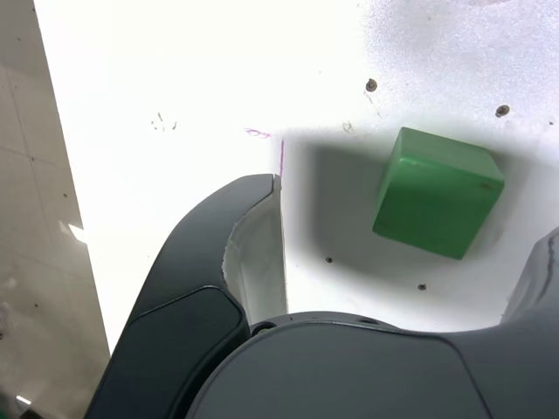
Query: Looking at this photo, is point (x=155, y=251) or point (x=314, y=165) farther from where the picture was taken?
A: point (x=155, y=251)
B: point (x=314, y=165)
Result: A: point (x=155, y=251)
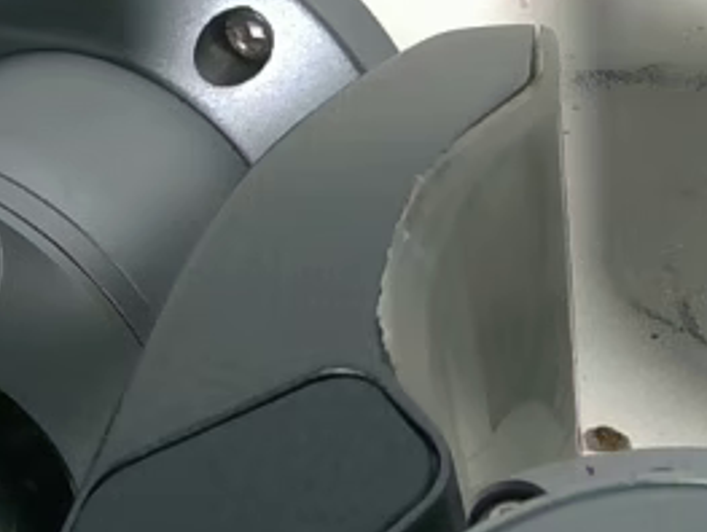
Query: Looking at this photo, is point (x=286, y=452) or point (x=592, y=9) farther from where the picture was taken?
A: point (x=286, y=452)
B: point (x=592, y=9)
Result: B: point (x=592, y=9)
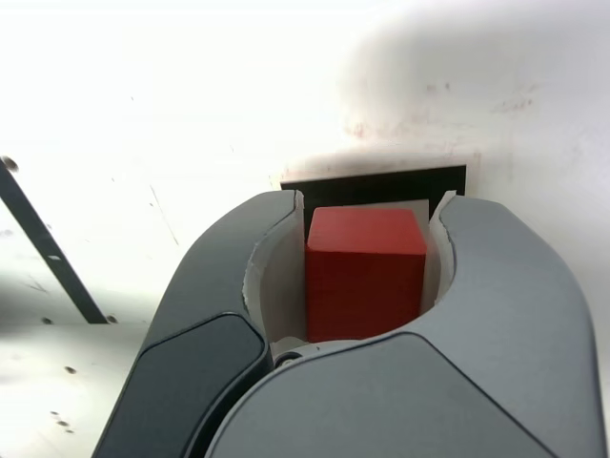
Query: Looking at this photo, is point (x=76, y=275) or point (x=168, y=147) farther from where the picture was taken?
A: point (x=76, y=275)
B: point (x=168, y=147)
Result: A: point (x=76, y=275)
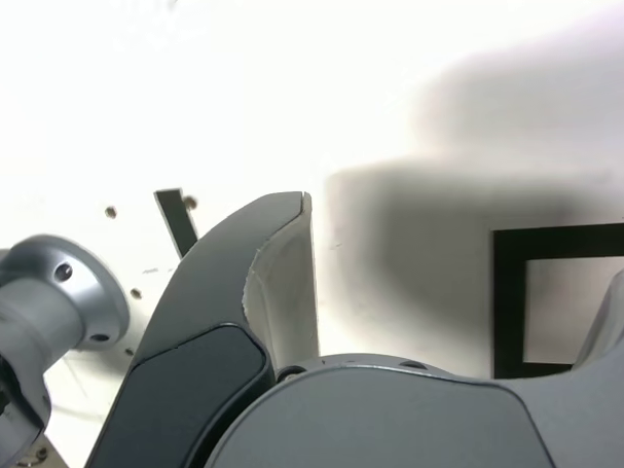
Query: Looking at this photo, is point (x=554, y=78) or point (x=316, y=133) farther from where the picture was taken?
A: point (x=316, y=133)
B: point (x=554, y=78)
Result: A: point (x=316, y=133)
